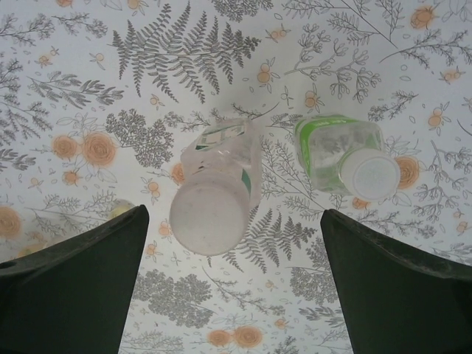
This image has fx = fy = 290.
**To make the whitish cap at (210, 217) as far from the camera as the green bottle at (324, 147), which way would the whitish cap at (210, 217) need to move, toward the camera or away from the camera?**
away from the camera

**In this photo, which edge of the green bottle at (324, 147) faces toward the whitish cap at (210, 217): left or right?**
left

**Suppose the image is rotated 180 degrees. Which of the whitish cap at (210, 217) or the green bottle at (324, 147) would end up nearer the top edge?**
the whitish cap

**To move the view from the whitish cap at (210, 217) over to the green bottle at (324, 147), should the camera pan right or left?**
right

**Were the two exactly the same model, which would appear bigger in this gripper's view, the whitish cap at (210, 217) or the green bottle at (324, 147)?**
the whitish cap

